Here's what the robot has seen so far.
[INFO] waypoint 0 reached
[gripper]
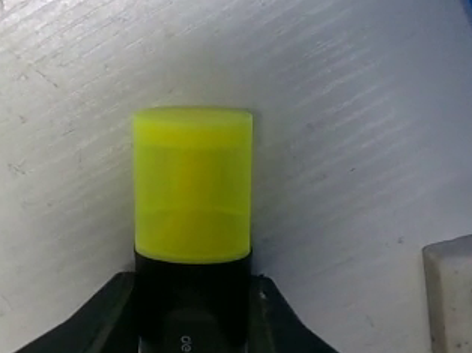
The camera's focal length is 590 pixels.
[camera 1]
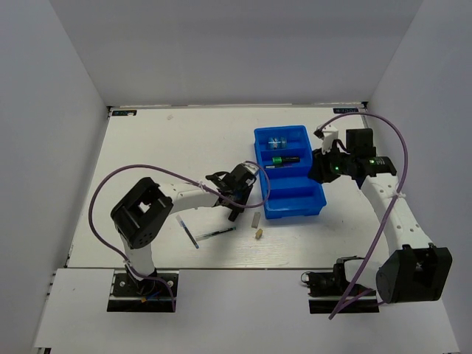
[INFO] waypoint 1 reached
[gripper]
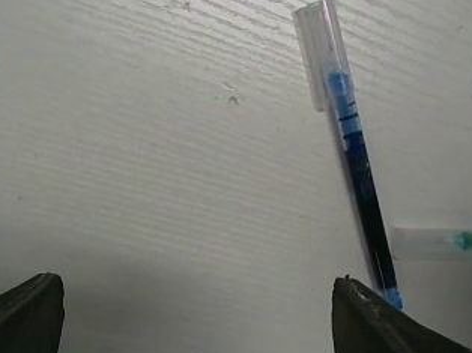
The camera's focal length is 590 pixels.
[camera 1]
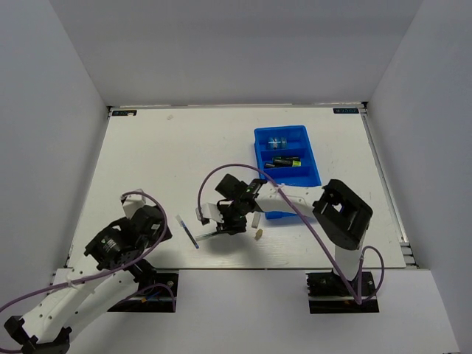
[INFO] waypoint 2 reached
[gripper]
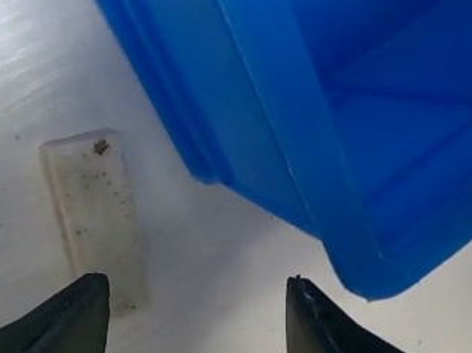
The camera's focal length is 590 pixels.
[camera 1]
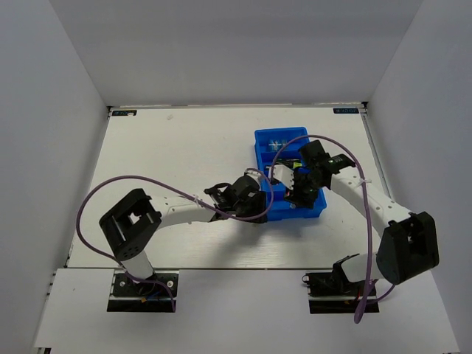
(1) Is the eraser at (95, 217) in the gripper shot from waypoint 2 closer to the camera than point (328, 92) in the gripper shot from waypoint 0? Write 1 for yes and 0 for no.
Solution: 0
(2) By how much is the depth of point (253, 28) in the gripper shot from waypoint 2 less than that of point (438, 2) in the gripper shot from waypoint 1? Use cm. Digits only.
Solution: 17.4
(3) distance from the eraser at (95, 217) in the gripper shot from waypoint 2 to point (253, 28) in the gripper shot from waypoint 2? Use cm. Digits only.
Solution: 8.9
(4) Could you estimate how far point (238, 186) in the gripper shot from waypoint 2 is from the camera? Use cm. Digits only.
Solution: 15.7
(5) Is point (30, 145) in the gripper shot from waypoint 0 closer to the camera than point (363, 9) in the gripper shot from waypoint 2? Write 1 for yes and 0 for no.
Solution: 1
